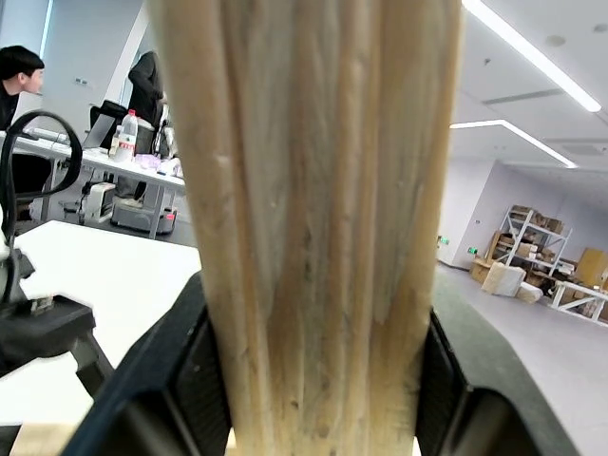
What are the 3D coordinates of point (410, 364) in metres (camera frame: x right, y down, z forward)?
(0.021, 0.027, 0.063)

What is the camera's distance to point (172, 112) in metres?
0.06

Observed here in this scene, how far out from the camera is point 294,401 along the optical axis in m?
0.07

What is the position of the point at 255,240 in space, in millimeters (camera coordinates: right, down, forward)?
(-12, 0, 58)

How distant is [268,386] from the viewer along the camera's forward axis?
0.07 m

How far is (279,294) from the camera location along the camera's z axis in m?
0.06

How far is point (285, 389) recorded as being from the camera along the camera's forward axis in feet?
0.22

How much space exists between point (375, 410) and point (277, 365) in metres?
0.03

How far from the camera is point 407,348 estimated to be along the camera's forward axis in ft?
0.20

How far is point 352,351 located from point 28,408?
14.69 inches

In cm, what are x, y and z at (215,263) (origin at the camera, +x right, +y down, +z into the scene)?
(-2.0, 0.4, 5.8)

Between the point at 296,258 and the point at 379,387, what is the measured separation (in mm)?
36

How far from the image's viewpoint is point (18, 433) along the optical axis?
230mm

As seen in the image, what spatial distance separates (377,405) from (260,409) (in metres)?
0.03

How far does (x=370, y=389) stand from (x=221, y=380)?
0.112ft

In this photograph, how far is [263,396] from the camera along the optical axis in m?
0.07

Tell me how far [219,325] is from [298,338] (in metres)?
0.02

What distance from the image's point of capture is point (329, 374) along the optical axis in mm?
65
